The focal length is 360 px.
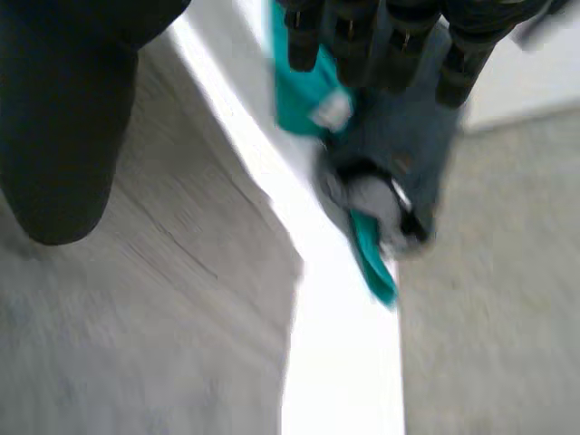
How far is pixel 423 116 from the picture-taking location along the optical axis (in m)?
0.376

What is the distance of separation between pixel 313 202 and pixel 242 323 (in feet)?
0.549

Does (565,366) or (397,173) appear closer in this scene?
(397,173)

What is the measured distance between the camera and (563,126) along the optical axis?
2.351 feet

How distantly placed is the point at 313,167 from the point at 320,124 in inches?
1.83

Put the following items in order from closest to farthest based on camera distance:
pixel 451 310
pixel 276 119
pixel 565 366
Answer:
pixel 276 119, pixel 565 366, pixel 451 310

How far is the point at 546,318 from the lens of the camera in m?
0.550

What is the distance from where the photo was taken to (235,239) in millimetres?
255

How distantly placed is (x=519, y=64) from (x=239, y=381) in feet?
2.469

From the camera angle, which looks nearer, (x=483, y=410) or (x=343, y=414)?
(x=343, y=414)

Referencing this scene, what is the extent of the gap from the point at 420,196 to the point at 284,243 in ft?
0.837

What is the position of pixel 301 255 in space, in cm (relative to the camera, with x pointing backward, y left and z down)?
(-32.9, -1.3, 3.7)

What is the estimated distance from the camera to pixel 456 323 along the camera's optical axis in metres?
0.607

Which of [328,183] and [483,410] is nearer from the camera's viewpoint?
[328,183]

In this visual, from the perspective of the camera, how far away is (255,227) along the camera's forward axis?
0.911 feet

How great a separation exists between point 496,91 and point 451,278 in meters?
0.393

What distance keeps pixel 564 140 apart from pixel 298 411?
74.7cm

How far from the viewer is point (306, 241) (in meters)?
0.344

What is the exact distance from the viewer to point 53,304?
156 millimetres

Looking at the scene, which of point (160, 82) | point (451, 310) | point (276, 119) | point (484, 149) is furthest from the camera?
point (484, 149)

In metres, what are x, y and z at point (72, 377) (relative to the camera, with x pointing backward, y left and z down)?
(-0.156, 0.095, 0.072)

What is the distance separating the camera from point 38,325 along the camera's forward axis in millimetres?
150

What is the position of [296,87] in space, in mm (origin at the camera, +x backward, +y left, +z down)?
(-363, -10, -129)
